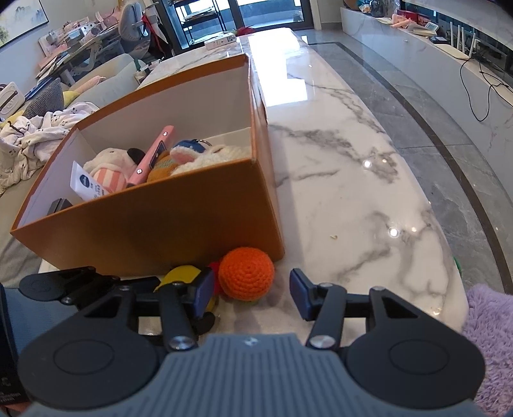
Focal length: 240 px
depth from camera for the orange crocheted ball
15.9 centimeters.
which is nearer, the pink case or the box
The box.
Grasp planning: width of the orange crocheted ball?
4.0 centimeters.
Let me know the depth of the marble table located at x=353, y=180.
24.2 centimeters.
